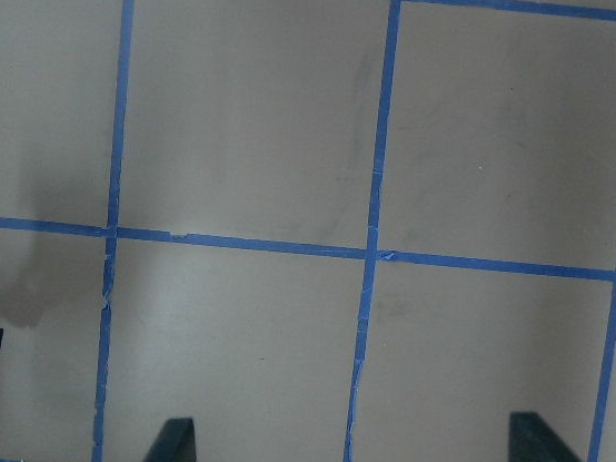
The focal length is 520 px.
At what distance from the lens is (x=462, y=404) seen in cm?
49.4

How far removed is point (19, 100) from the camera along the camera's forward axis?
0.477m

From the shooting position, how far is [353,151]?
48.0 centimetres

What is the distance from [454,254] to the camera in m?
0.486

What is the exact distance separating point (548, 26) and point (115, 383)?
52.5cm

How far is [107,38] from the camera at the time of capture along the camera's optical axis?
0.474 m

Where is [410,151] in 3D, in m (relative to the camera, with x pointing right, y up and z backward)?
(0.095, 0.073, -0.480)

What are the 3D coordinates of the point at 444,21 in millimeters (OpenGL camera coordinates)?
(124, 191, -474)

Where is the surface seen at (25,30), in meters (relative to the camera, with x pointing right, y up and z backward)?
(-0.258, 0.183, -0.474)

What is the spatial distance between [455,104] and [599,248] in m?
0.193

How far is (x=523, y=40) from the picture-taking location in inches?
18.69

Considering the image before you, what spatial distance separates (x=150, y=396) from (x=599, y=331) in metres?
0.435

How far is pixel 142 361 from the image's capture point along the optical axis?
0.491 m

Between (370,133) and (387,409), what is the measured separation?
0.263 m

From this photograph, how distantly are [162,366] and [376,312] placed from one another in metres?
0.210

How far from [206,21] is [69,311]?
29.8 cm

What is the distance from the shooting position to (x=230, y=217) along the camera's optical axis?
48.4 centimetres

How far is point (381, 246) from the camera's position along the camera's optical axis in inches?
19.11
